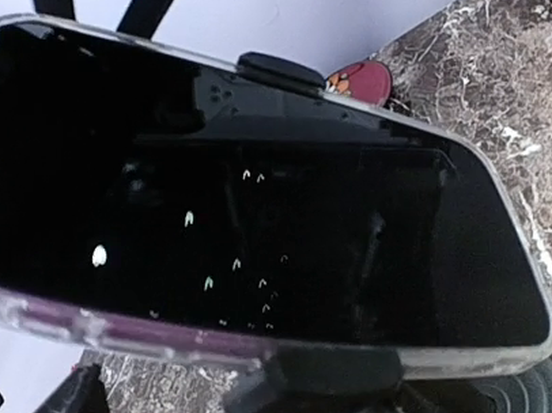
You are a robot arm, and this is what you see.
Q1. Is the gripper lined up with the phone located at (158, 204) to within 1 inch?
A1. No

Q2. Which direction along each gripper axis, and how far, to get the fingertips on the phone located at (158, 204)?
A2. Left 14 mm, up 40 mm and forward 13 mm

